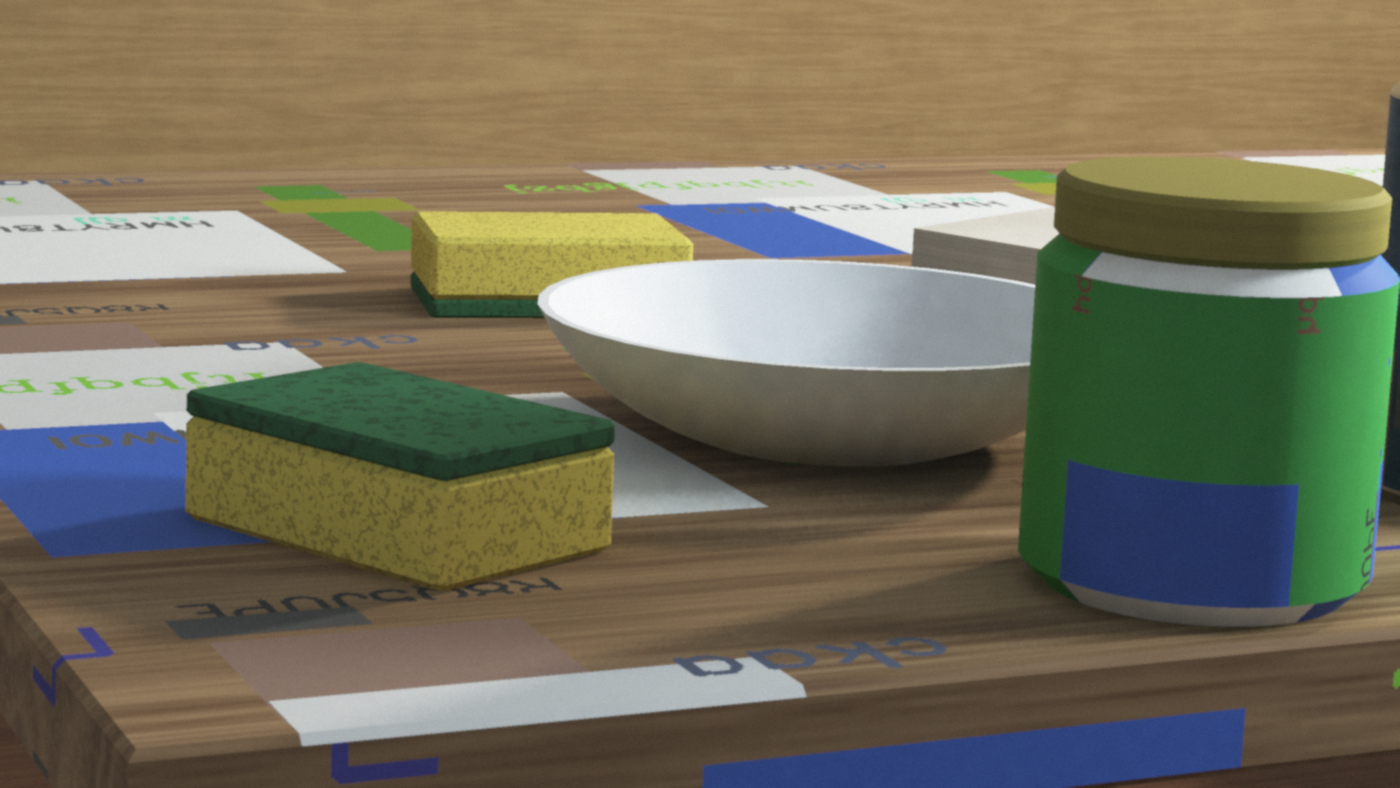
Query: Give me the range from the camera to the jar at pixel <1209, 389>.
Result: approx. 67 cm
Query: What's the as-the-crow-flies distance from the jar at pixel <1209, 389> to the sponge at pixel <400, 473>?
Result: approx. 18 cm
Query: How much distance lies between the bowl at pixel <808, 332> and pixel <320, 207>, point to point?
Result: approx. 36 cm
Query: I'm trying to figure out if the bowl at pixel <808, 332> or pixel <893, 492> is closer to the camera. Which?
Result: pixel <893, 492>
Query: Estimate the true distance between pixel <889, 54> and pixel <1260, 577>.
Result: approx. 303 cm
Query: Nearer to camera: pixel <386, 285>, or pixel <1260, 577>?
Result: pixel <1260, 577>
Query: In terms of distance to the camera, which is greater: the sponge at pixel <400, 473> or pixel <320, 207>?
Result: pixel <320, 207>
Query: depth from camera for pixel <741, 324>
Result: approx. 91 cm
